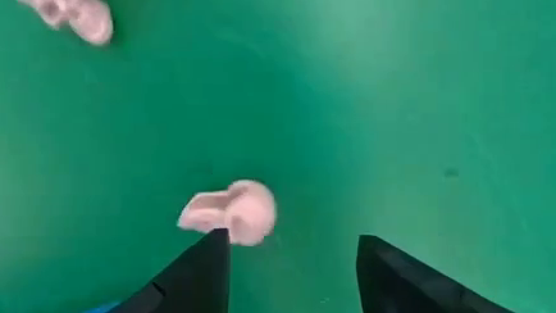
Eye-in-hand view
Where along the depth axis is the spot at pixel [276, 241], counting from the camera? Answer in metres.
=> 0.152 m or so.
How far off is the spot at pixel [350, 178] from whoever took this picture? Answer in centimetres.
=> I'd say 14.8 cm.
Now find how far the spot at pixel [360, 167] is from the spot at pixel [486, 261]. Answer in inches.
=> It's about 2.4 in.
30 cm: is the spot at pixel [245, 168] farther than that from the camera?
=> nope
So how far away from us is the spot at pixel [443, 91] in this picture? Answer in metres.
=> 0.142 m from the camera.
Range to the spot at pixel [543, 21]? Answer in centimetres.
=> It's 13.9 cm away.
